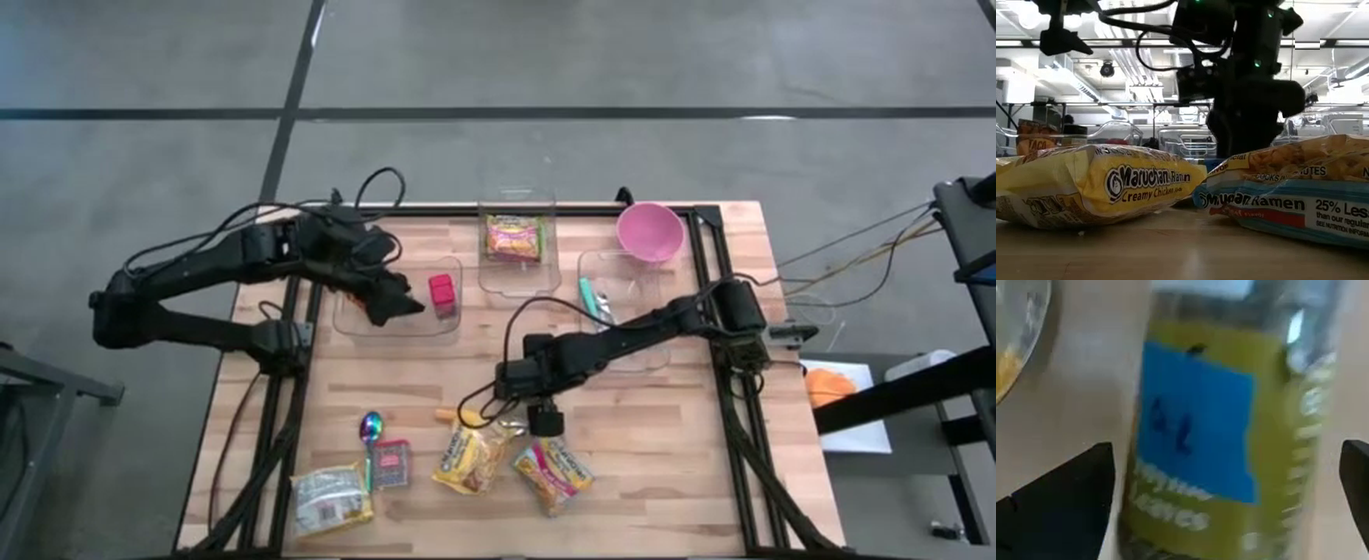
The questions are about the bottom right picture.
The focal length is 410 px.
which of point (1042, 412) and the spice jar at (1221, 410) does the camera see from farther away Point (1042, 412), by depth.
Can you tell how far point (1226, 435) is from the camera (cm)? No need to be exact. I'd say 8 centimetres.
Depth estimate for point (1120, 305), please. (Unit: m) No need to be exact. Depth: 0.11 metres.
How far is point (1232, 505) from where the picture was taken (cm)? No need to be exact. Approximately 8 centimetres.
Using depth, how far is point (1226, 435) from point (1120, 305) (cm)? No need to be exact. Just about 6 centimetres.
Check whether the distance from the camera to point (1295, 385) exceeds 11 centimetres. No.
